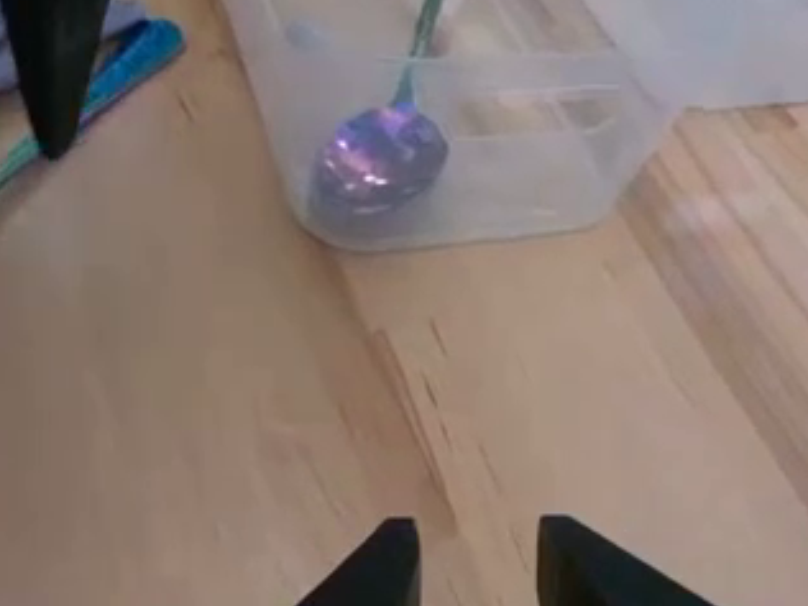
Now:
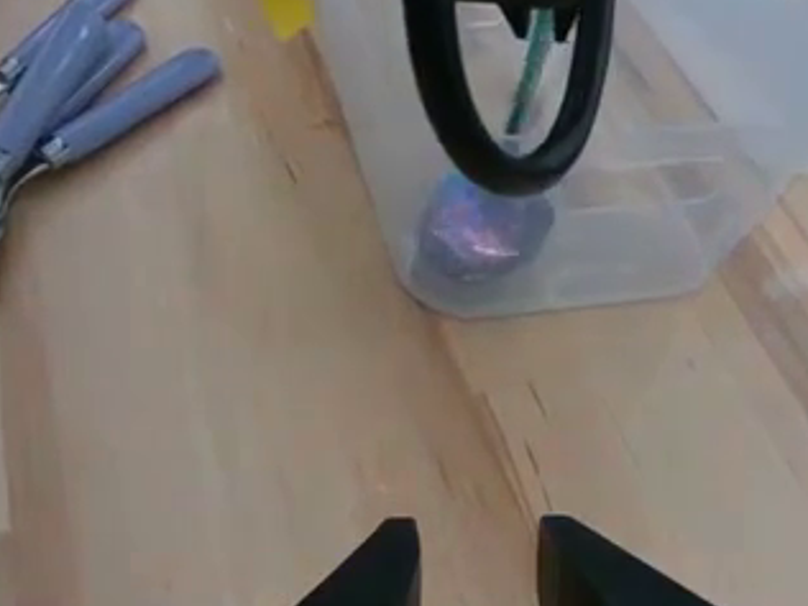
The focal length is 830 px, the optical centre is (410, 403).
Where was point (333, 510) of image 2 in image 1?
[228, 448]
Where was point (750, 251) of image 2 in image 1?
[647, 182]
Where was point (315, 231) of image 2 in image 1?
[209, 165]
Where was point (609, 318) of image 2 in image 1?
[510, 253]
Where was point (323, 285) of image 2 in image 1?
[217, 220]
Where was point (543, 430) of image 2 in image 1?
[442, 365]
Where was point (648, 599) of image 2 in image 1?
on the gripper
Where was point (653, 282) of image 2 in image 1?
[553, 216]
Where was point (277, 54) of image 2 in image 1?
out of view
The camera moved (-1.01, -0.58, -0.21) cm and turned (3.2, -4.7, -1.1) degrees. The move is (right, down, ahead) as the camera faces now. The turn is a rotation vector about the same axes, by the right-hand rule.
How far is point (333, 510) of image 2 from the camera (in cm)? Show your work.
Same point in image 1: (228, 448)
Lens distortion: small
With the camera's turn undone = (228, 448) rotated by (-3.2, 4.7, 1.1) degrees = (296, 491)
Shift in x = 296 − 333 = -37 px
Pixels from centre = 296 − 410 = -114 px
Depth = (focal length × move right − pixels from centre × move ahead) ÷ shift = (830 × (-1.01) − (-114) × (-0.21)) ÷ (-37) = (-838.3 − 23.94) ÷ (-37) = -862.24 ÷ (-37) = 23.3 cm
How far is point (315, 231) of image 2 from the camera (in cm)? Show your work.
Same point in image 1: (209, 165)
Lens distortion: small
With the camera's turn undone = (209, 165) rotated by (-3.2, 4.7, 1.1) degrees = (286, 215)
Shift in x = 286 − 315 = -29 px
Pixels from centre = 286 − 410 = -124 px
Depth = (focal length × move right − pixels from centre × move ahead) ÷ shift = (830 × (-1.01) − (-124) × (-0.21)) ÷ (-29) = (-838.3 − 26.04) ÷ (-29) = -864.34 ÷ (-29) = 29.8 cm
